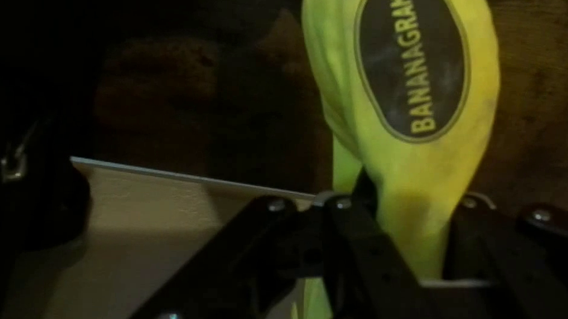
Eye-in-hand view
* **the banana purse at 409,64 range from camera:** 118 millimetres.
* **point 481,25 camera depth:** 116 millimetres.
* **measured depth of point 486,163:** 343 millimetres.
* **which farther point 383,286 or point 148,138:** Point 148,138.
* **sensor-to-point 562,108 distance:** 315 millimetres.
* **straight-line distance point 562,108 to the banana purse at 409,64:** 263 millimetres.
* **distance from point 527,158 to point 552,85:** 62 millimetres.
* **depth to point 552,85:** 306 millimetres.
